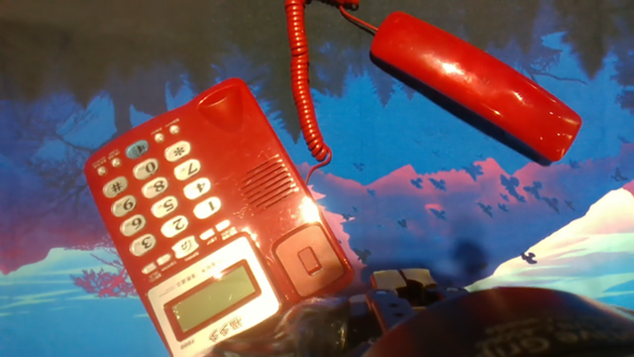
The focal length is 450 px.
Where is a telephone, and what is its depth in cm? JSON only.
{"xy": [230, 249], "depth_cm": 36.3}
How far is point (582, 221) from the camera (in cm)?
41.8
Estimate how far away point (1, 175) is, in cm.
41.2
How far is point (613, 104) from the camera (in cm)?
41.9
